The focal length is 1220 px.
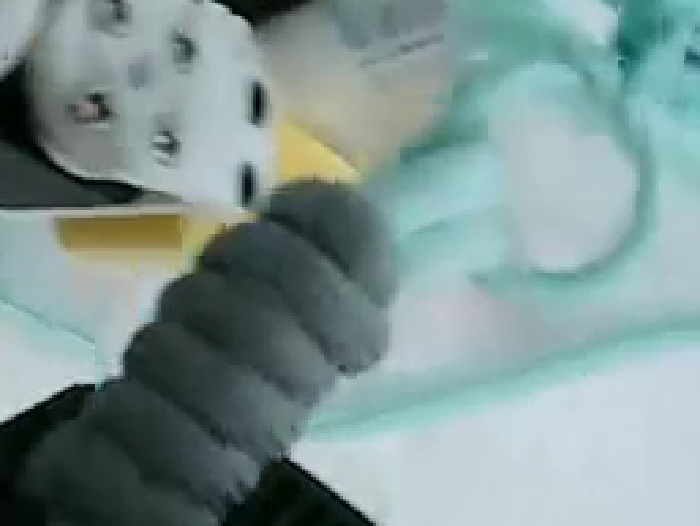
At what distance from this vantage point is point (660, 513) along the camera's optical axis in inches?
15.74

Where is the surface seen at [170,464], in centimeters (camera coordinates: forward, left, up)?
(11.2, 1.7, -1.9)

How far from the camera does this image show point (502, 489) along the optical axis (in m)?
0.37

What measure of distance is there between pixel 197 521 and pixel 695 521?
32.5cm

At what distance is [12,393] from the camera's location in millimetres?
300

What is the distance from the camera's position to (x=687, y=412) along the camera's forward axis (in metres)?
0.41

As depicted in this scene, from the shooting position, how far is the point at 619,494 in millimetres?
392

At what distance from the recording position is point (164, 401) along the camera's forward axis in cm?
11.5

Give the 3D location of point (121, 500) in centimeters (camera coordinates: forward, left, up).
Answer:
(11.0, 2.1, -2.2)

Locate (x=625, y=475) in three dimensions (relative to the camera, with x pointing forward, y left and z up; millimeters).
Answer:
(394, -85, -66)

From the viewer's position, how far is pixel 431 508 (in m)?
0.36

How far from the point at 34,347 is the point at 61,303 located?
0.01m

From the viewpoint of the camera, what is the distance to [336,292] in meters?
0.12

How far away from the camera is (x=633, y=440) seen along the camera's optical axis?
1.304 ft
